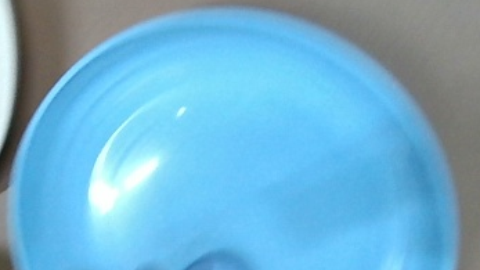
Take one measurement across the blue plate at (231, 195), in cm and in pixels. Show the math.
Actual size ~ 20.3 cm
Opposite edges: (11, 227), (455, 210)
Size in the image = sqrt((455 - 11)**2 + (227 - 210)**2) = 444 px
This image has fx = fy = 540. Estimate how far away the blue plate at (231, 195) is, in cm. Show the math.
Distance = focal length * actual size / size in the image = 540 * 20.3 / 444 = 24.7 cm
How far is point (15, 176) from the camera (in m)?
0.259
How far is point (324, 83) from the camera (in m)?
0.220
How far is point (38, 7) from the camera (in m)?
0.257
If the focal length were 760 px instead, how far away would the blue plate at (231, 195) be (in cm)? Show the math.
Distance = focal length * actual size / size in the image = 760 * 20.3 / 444 = 34.7 cm
